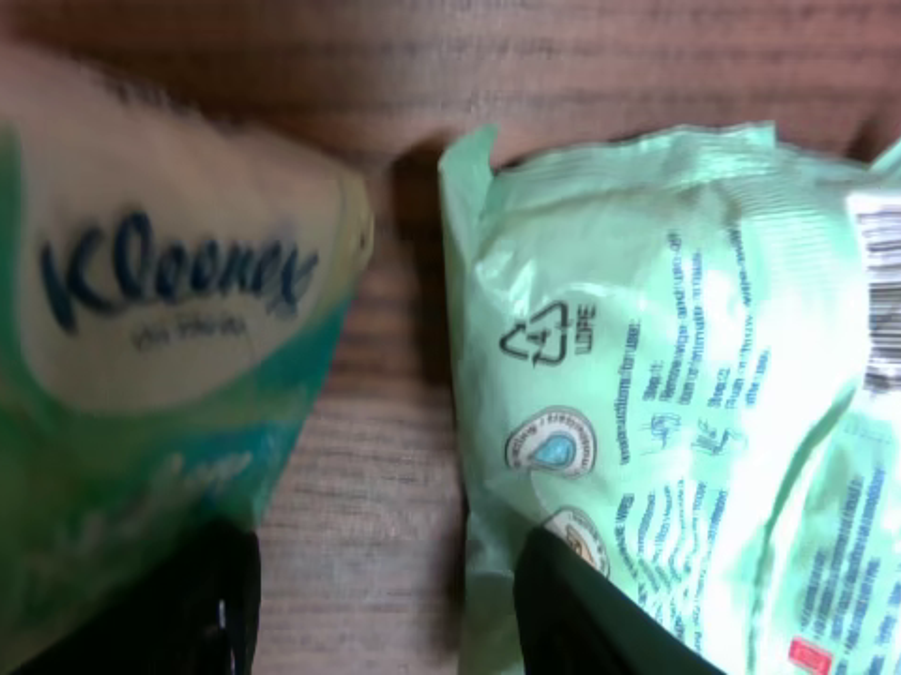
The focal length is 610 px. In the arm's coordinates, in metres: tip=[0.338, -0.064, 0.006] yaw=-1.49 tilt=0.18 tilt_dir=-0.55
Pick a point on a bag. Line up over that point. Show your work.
Bag: at (712, 312)
Going straight down, the gripper lands at: (368, 502)
Error right in the picture ≈ 0.046 m
Error up in the picture ≈ 0.039 m
Picture right, in the arm's axes = (cos(yaw), sin(yaw)) = (cos(-1.49), sin(-1.49)) = (0.081, -0.997)
Picture up, in the arm's axes = (-sin(yaw), cos(yaw)) = (0.997, 0.081)
Move = error right × picture right + error up × picture up = 0.046 × (0.081, -0.997) + 0.039 × (0.997, 0.081) = (0.043, -0.043) m
Goal = tip + move = (0.338, -0.064) + (0.043, -0.043) = (0.381, -0.107) m
Length of the move = √(0.043² + (-0.043)²) = 0.061 m
Already lined up (within 0.02 m)? 0.061 ≥ 0.02, so no
